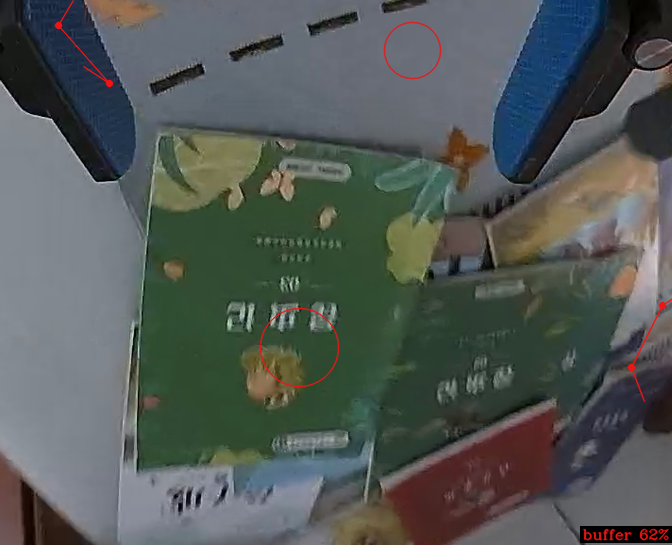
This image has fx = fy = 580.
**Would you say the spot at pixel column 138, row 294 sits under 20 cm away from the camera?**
Nope.

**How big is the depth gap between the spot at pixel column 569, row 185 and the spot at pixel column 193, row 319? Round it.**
6 cm.

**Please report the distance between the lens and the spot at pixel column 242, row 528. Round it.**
45 cm.

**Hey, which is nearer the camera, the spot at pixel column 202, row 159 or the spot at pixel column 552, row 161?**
The spot at pixel column 202, row 159.

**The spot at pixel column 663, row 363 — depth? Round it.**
59 cm.

